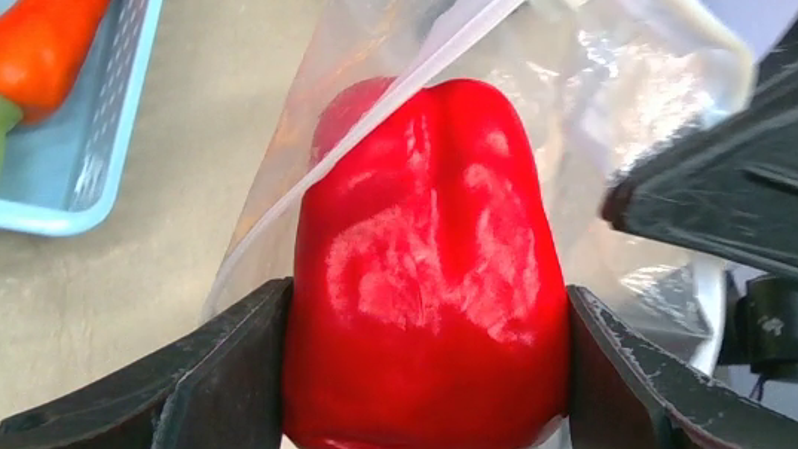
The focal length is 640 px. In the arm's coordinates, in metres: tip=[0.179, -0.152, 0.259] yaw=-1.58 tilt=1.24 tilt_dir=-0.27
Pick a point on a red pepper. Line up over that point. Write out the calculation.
Red pepper: at (425, 347)
Going straight down, the gripper lands at: (431, 293)
Error right in the image ≈ -0.015 m
Error up in the image ≈ -0.013 m
Image right, in the arm's axes = (cos(yaw), sin(yaw)) = (cos(-1.58), sin(-1.58)) = (-0.009, -1.000)
Image up, in the arm's axes = (-sin(yaw), cos(yaw)) = (1.000, -0.009)
Move = error right × image right + error up × image up = -0.015 × (-0.009, -1.000) + (-0.013) × (1.000, -0.009) = (-0.013, 0.015) m
Target = tip + move = (0.179, -0.152) + (-0.013, 0.015) = (0.166, -0.137) m
Length of the move = √((-0.013)² + 0.015²) = 0.01985 m
Lined up already (within 0.02 m)? 0.01985 < 0.02, so yes
